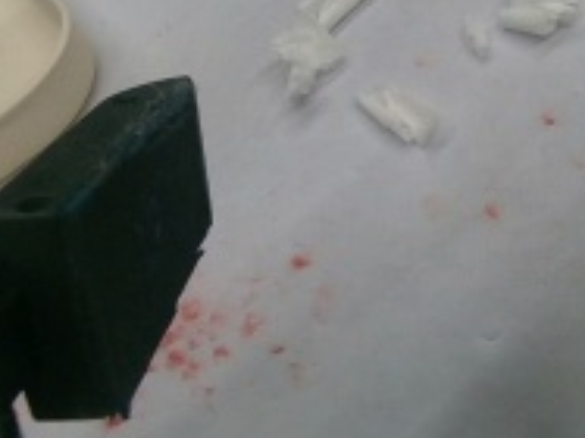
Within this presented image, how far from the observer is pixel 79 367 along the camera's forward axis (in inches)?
3.24

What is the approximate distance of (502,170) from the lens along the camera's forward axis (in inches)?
6.11

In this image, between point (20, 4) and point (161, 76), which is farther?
point (20, 4)

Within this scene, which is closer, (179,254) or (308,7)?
(179,254)

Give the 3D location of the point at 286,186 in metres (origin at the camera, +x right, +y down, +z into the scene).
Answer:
(-0.001, -0.009, 0.175)

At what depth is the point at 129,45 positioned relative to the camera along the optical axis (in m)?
0.229

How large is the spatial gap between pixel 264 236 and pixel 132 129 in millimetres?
78

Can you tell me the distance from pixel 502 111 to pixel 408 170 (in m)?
0.028

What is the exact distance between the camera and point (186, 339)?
16.1 centimetres

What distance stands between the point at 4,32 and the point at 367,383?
18.9 cm

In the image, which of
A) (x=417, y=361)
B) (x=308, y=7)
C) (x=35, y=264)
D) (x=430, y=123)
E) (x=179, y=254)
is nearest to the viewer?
(x=35, y=264)

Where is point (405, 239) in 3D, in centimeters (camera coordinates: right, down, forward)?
(2.6, 0.5, 15.5)

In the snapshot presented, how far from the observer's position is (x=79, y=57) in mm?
213

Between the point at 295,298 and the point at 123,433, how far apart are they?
4.4cm

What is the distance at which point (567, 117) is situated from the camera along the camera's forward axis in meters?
0.156

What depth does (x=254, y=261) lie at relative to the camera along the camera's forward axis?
166mm

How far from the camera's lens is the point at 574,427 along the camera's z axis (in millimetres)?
121

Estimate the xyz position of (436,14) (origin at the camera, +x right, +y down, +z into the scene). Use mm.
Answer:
(42, -60, 190)

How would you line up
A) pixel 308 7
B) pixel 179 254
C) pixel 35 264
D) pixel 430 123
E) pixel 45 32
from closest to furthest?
pixel 35 264
pixel 179 254
pixel 430 123
pixel 308 7
pixel 45 32

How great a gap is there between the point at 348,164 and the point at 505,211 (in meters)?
0.042

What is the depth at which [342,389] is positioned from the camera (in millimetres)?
141

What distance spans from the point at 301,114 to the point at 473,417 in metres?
0.094

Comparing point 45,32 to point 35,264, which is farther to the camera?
point 45,32
